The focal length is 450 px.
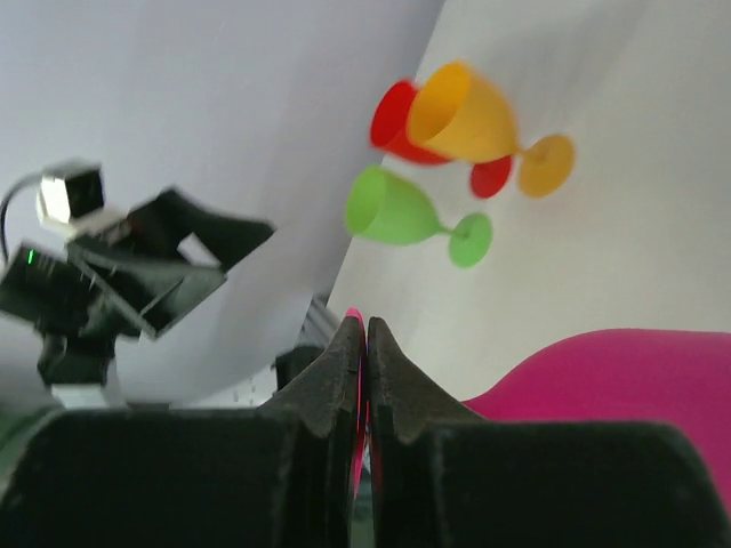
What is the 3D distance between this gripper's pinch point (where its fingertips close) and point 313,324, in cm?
77.0

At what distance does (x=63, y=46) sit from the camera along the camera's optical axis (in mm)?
649

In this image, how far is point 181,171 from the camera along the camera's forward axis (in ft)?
2.518

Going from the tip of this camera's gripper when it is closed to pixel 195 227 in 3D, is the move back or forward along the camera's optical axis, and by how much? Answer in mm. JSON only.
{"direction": "forward", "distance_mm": 294}

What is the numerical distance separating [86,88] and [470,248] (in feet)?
2.048

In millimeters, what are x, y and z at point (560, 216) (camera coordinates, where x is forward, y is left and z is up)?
(477, -205, 62)

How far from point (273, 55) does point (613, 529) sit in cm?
85.8

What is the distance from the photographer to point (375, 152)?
2.955ft

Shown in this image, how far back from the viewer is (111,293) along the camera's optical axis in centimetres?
34.8

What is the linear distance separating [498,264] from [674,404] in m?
0.387

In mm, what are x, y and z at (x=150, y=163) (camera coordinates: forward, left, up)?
(744, 368, 184)

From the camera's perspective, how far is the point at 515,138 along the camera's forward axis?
454mm

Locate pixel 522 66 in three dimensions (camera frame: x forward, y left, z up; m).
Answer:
(0.585, -0.203, 0.274)

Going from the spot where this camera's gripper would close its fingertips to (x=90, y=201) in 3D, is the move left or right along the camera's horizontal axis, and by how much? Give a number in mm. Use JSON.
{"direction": "left", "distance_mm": 243}

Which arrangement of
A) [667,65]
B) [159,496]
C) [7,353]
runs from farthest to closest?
[7,353] → [667,65] → [159,496]

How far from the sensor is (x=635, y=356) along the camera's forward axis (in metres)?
0.166

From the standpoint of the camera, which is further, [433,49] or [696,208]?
[433,49]

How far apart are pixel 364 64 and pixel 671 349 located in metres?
0.802

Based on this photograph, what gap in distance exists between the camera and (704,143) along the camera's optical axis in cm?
37.4

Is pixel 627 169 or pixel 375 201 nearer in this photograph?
pixel 627 169

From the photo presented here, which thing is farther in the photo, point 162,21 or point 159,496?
point 162,21

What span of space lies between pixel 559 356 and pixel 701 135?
32.8 cm

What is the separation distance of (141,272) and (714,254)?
45.0 centimetres

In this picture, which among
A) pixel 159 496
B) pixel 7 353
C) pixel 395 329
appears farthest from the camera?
pixel 7 353

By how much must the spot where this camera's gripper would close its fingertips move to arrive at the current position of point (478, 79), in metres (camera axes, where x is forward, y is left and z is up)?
(0.253, -0.100, 0.193)

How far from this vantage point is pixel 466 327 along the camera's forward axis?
55.1cm

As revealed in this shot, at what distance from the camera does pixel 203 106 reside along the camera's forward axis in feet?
2.459
